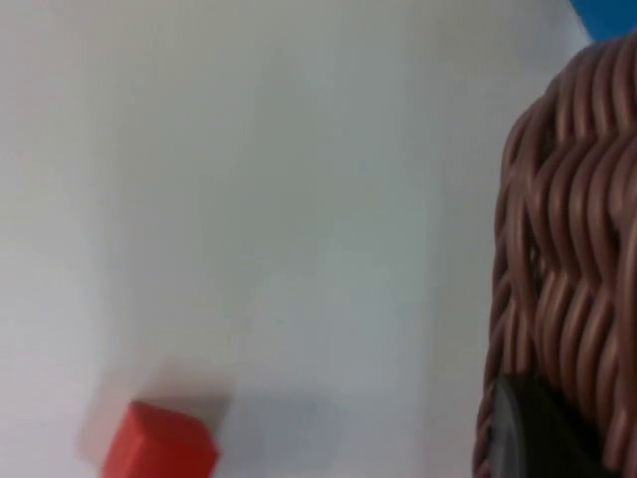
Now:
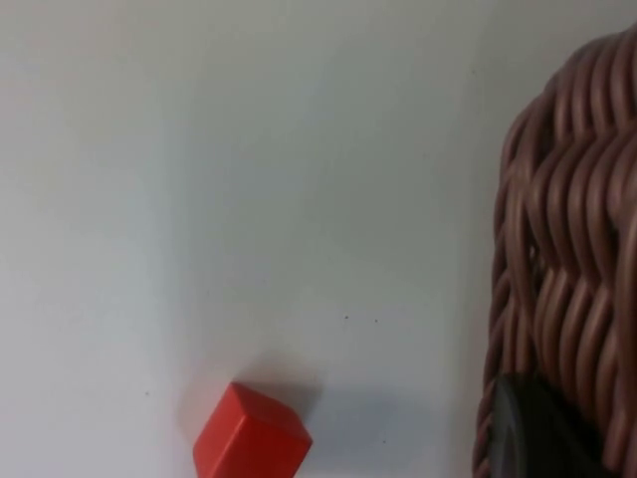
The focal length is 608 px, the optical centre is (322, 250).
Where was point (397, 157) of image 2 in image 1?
[287, 154]
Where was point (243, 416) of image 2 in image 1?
[143, 437]
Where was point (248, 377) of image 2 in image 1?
[149, 394]
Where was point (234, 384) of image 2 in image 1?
[134, 404]
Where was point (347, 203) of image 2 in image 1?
[240, 205]
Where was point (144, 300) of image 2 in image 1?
[26, 325]
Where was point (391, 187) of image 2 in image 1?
[284, 185]
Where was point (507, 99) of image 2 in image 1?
[393, 88]
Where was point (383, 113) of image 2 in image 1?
[267, 110]
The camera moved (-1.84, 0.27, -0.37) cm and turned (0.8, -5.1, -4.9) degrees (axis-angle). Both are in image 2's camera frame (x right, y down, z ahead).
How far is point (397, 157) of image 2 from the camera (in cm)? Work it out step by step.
Match in image 1: (287, 154)
Lens distortion: small
Corrected for the turn = (287, 154) rotated by (-0.8, 5.1, 4.9) degrees = (349, 162)
Shift in x = 349 − 397 = -48 px
Pixels from centre = 349 − 322 = 27 px
Depth = (focal length × move right − pixels from centre × move ahead) / shift = (608 × (-1.84) − 27 × (-0.37)) / (-48) = (-1118.72 − (-9.99)) / (-48) = -1108.73 / (-48) = 23.1 cm
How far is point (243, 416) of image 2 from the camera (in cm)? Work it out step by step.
Match in image 1: (143, 437)
Lens distortion: small
Corrected for the turn = (143, 437) rotated by (-0.8, 5.1, 4.9) degrees = (185, 429)
Shift in x = 185 − 243 = -58 px
Pixels from centre = 185 − 322 = -137 px
Depth = (focal length × move right − pixels from centre × move ahead) / shift = (608 × (-1.84) − (-137) × (-0.37)) / (-58) = (-1118.72 − 50.69) / (-58) = -1169.41 / (-58) = 20.2 cm
